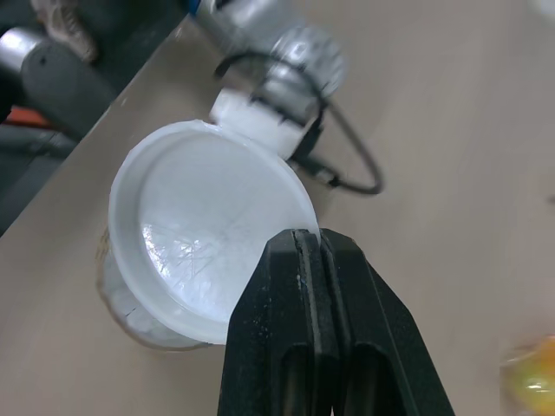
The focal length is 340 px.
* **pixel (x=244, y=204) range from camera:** 111mm
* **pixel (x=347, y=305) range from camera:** 61mm
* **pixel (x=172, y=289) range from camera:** 119mm
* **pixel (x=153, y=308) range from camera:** 114mm
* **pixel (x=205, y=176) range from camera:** 112mm
